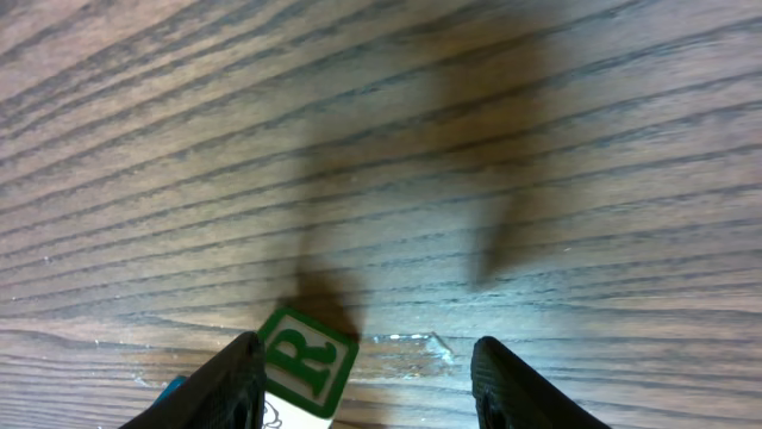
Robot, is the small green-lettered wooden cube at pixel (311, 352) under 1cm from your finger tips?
No.
